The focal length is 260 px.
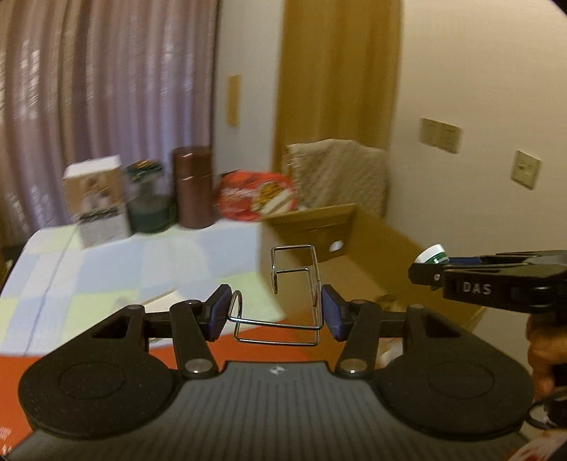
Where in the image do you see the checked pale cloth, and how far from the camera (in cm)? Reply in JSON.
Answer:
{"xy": [116, 261], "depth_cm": 49.5}

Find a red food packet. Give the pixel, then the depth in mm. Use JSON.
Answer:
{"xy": [256, 194], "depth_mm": 674}

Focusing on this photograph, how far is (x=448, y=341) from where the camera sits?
6.2cm

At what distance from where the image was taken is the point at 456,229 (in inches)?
29.43

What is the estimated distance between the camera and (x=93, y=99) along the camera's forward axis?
101.0cm

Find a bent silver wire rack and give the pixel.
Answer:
[282, 327]

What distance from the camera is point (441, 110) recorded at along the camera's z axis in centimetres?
71.2

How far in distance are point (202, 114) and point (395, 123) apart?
1002mm

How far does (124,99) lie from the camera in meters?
1.116

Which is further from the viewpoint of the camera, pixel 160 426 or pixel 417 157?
pixel 417 157

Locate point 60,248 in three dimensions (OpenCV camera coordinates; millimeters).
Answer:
(-538, 55, 493)

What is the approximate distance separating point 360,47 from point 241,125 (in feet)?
1.761

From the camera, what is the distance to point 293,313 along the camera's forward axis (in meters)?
0.383

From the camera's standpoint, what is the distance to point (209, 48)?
1165mm

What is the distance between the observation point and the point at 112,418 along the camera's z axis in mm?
36

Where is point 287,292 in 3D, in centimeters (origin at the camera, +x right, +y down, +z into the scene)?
(1.4, 10.0, 39.9)

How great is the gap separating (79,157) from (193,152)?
101.7 centimetres

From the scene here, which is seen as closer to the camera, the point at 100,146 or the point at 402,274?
the point at 402,274

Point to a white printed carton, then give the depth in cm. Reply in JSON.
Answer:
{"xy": [95, 200], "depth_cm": 48.8}

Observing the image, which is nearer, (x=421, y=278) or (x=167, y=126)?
(x=421, y=278)

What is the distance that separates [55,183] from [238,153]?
1.101 metres

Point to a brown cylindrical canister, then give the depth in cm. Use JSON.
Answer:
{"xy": [192, 185], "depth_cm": 59.8}

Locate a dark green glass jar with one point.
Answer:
(147, 202)
